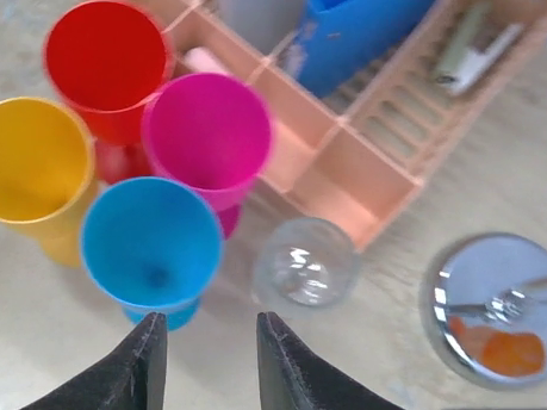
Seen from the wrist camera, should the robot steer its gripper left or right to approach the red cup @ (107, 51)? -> left
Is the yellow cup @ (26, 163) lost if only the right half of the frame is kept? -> yes
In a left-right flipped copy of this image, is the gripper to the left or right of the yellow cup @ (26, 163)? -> left
